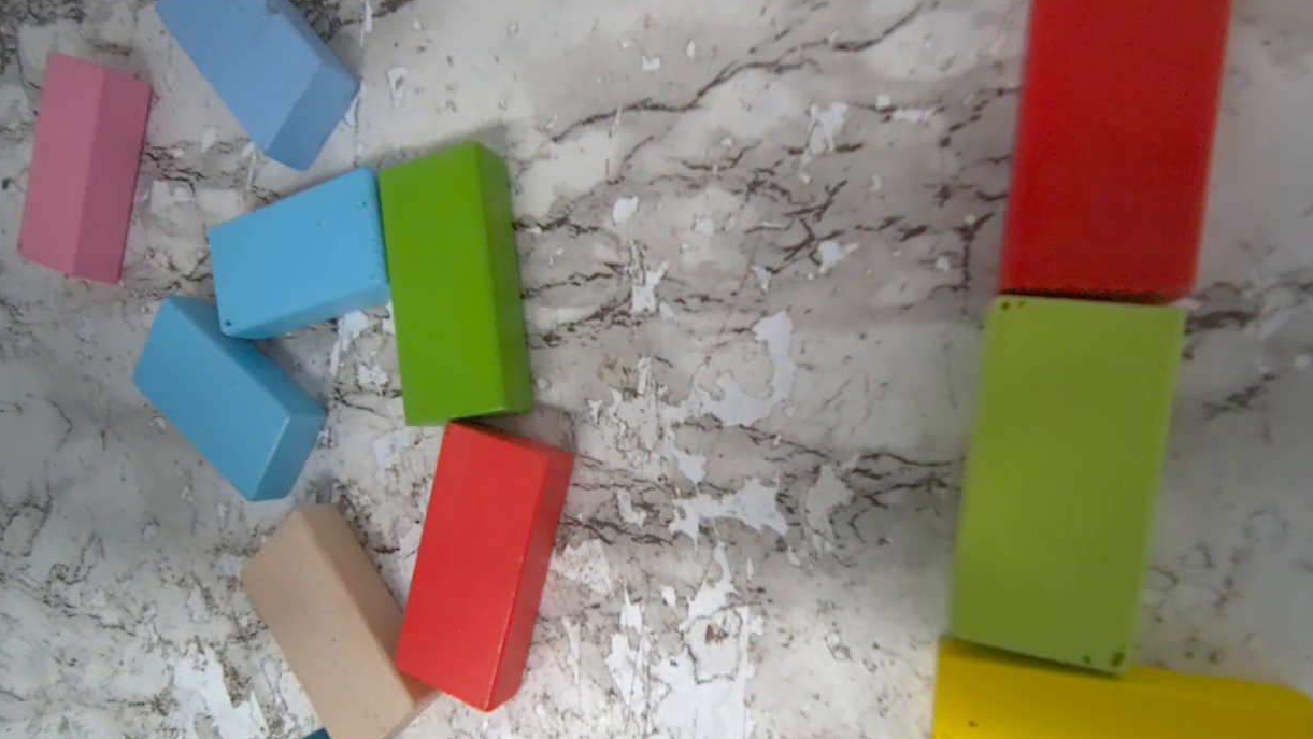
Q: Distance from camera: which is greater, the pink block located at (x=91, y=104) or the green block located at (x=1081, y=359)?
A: Ranking the pink block located at (x=91, y=104) and the green block located at (x=1081, y=359) by depth, the farther comes out as the pink block.
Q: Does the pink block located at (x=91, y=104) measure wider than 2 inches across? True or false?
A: false
